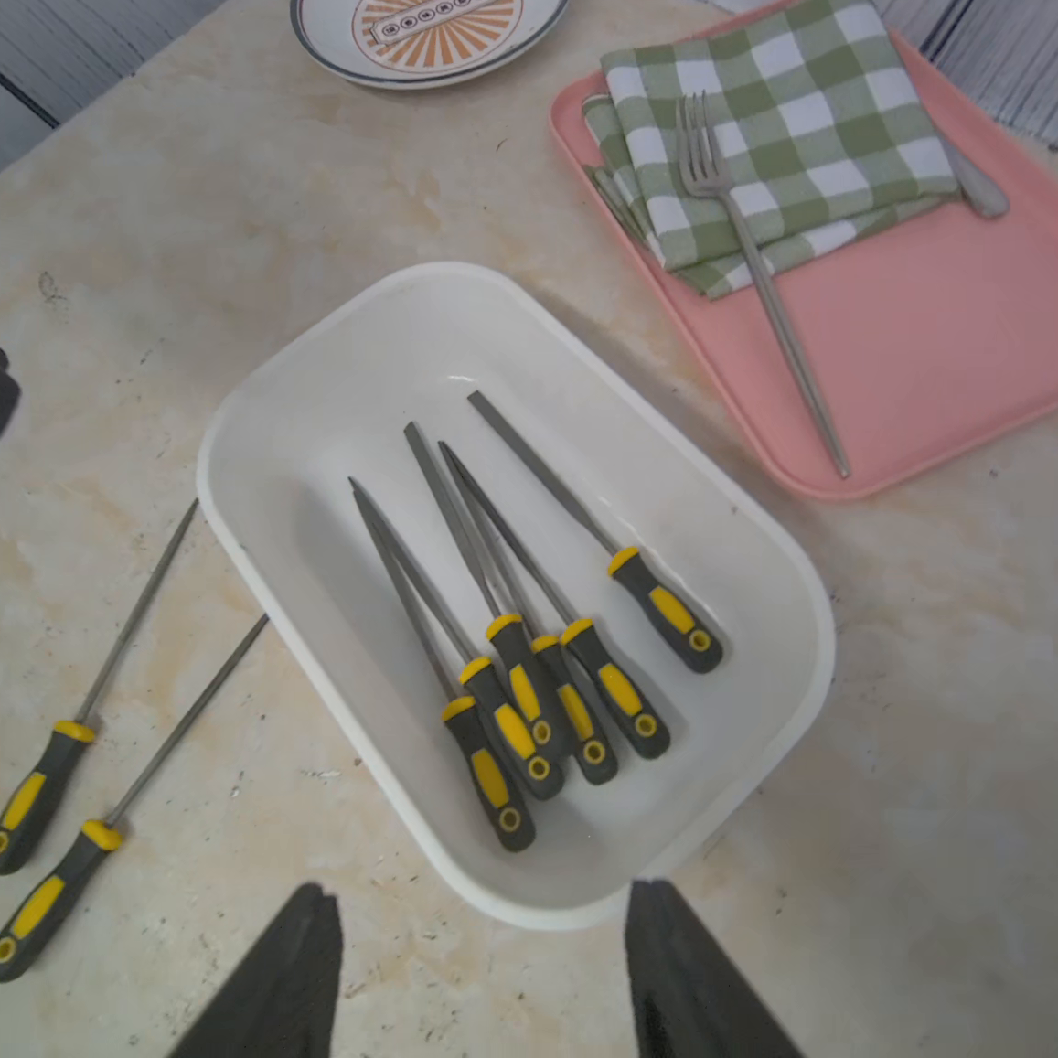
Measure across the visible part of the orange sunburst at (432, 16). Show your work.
Physical size: about 12.3 cm
Edges: (355, 16), (519, 16)
Apparent size = 519 - 355 = 164 px
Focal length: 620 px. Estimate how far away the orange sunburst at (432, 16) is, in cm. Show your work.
Distance = focal length * physical size / apparent size = 620 * 12.3 / 164 = 46.5 cm
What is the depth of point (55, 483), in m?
0.340
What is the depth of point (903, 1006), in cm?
22.0
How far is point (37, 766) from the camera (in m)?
0.272
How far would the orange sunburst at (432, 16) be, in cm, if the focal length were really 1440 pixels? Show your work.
Distance = focal length * physical size / apparent size = 1440 * 12.3 / 164 = 108.0 cm
